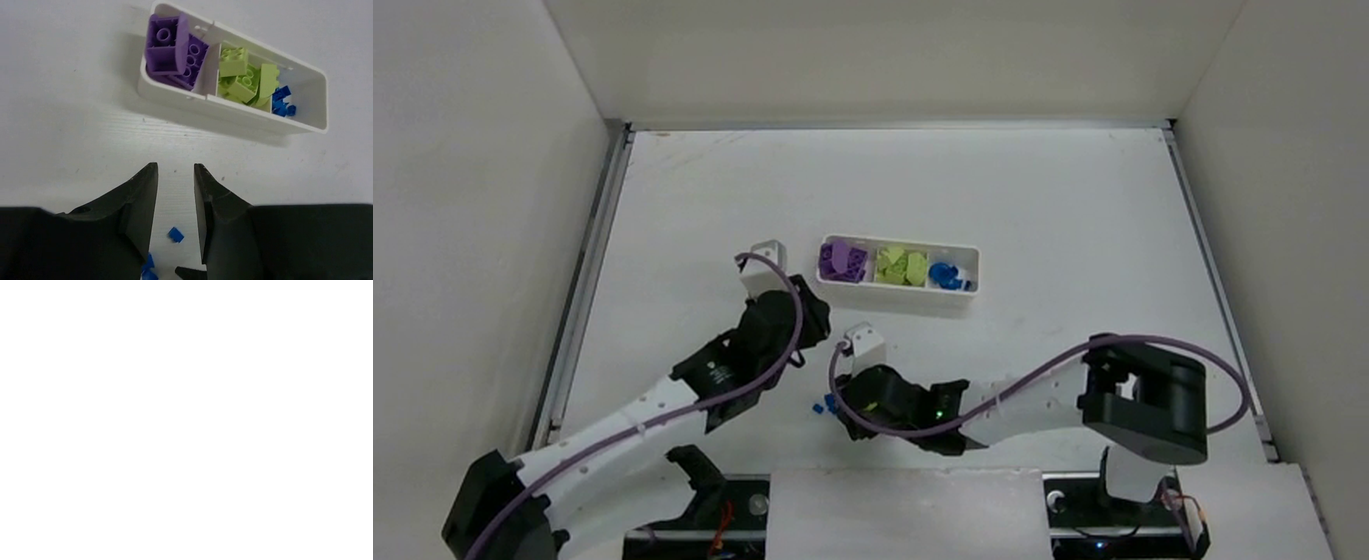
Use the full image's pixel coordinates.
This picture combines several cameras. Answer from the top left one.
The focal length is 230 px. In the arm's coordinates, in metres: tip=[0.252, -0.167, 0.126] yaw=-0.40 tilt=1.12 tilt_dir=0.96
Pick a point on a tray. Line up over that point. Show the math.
Tray: at (175, 99)
Going straight down, the gripper lands at: (138, 176)
Error right in the picture ≈ 0.031 m
Error up in the picture ≈ 0.086 m
Picture right, in the arm's axes = (cos(yaw), sin(yaw)) = (cos(-0.40), sin(-0.40)) = (0.921, -0.389)
Picture up, in the arm's axes = (-sin(yaw), cos(yaw)) = (0.389, 0.921)
Move = error right × picture right + error up × picture up = 0.031 × (0.921, -0.389) + 0.086 × (0.389, 0.921) = (0.062, 0.067) m
New position = tip + move = (0.252, -0.167) + (0.062, 0.067) = (0.314, -0.100) m
Length of the move = √(0.062² + 0.067²) = 0.091 m
Lined up to begin with (within 0.02 m)? 0.091 ≥ 0.02, so no
